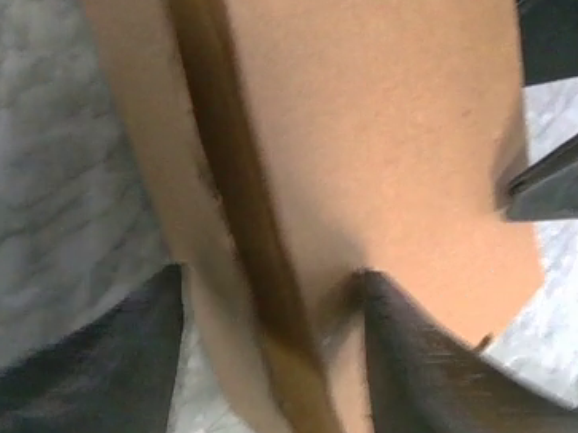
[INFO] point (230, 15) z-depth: 0.111 meters.
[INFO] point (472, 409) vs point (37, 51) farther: Point (37, 51).
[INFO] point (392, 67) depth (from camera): 0.141 meters.
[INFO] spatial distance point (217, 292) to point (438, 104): 0.066 meters.
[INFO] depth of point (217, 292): 0.156 meters.
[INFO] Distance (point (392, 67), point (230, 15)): 0.043 meters.
